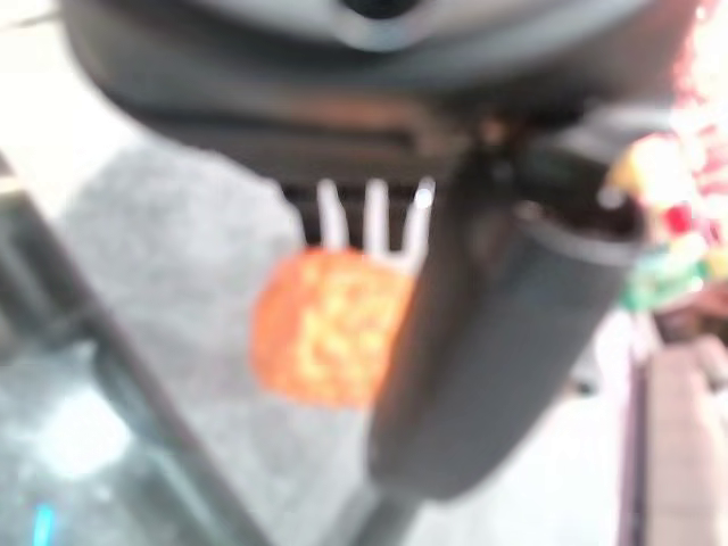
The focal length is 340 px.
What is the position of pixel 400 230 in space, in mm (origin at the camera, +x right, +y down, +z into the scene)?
(9, -25, 152)

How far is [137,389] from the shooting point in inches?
6.02

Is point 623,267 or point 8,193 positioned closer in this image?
point 623,267

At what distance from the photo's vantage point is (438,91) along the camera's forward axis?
0.150 ft

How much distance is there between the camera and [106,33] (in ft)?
0.135

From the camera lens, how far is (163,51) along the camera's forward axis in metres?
0.042

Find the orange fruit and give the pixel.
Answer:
[324,331]

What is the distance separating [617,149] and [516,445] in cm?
5.6

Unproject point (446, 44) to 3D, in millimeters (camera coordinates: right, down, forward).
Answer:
(8, -29, 42)

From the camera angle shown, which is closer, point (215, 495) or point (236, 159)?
point (236, 159)

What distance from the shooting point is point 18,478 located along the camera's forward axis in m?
0.120

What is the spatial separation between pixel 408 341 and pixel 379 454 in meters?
0.033

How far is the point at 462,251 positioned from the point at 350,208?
87 mm

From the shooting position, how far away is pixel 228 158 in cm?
6.4

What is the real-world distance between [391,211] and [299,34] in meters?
0.097

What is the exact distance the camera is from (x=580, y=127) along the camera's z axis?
0.051m

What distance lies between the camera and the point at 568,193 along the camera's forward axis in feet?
0.166

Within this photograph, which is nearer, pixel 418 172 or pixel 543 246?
pixel 543 246
